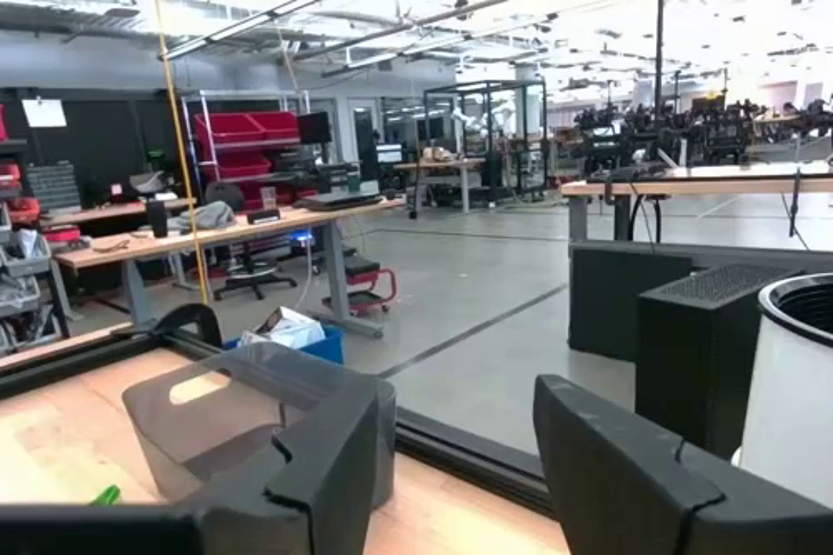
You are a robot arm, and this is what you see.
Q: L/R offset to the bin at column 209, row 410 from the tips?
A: Left 7.2 inches.
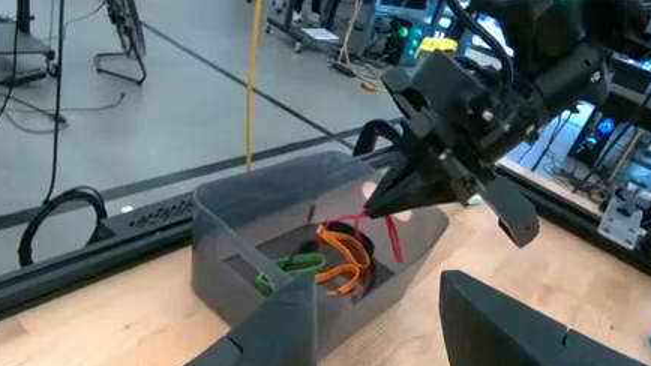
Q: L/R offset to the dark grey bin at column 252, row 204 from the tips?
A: Left 3.1 inches.
